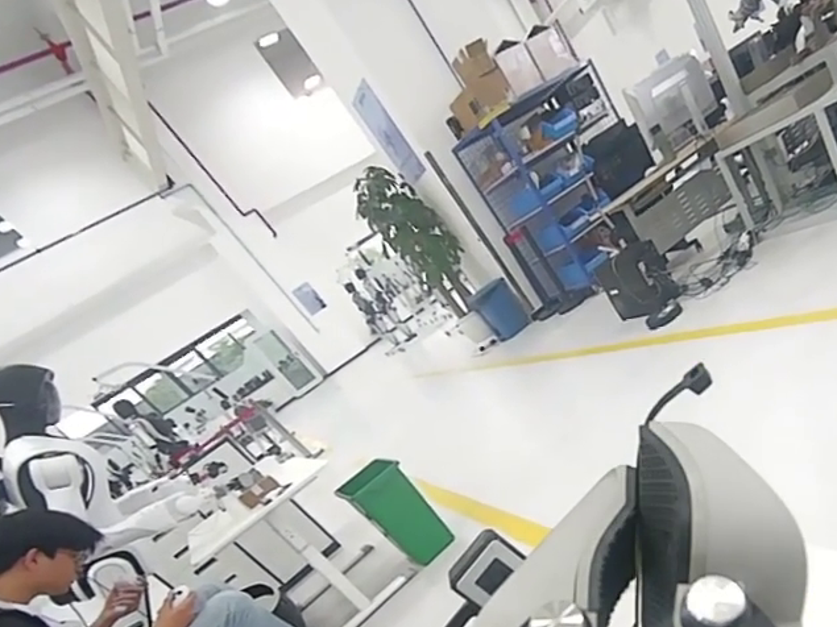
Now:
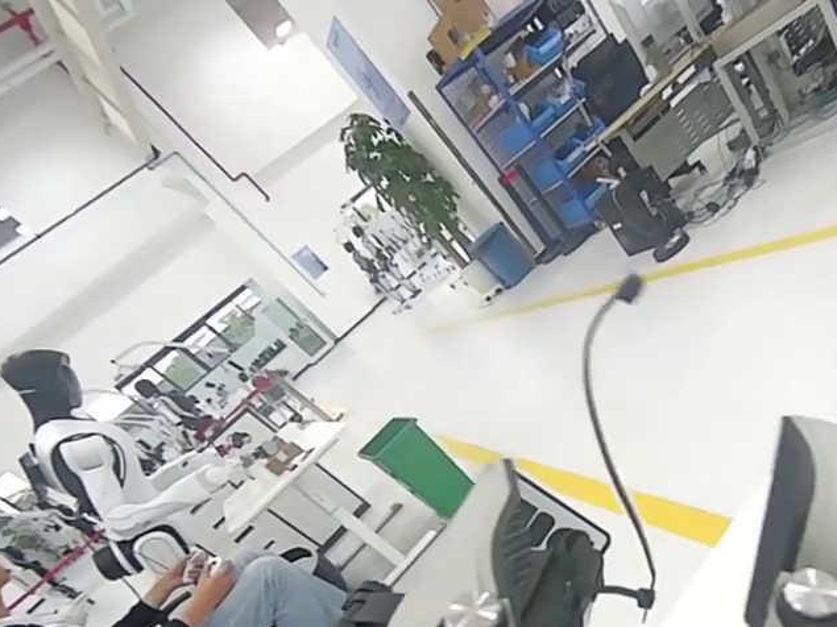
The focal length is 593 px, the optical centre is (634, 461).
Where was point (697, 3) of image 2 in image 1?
[704, 100]
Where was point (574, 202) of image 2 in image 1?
[574, 265]
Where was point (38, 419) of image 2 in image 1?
[11, 434]
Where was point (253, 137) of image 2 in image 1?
[269, 177]
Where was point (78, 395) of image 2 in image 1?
[56, 413]
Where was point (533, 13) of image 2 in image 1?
[550, 94]
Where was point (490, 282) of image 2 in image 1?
[486, 333]
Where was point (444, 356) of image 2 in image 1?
[432, 400]
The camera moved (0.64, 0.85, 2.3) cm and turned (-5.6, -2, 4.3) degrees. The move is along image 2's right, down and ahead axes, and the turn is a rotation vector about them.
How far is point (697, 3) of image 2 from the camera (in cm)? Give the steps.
In image 1: (704, 100)
Lens distortion: small
Corrected for the turn = (704, 100) rotated by (5.6, 2, -4.3) degrees = (699, 8)
Parallax in y = 8 - 3 = 5 px, too small to triangulate
Depth ≈ 372.3 cm
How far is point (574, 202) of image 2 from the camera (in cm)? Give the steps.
In image 1: (574, 265)
Lens distortion: small
Corrected for the turn = (574, 265) rotated by (5.6, 2, -4.3) degrees = (576, 204)
Parallax in x = 576 - 574 = 2 px, too small to triangulate
Depth ≈ 510.8 cm
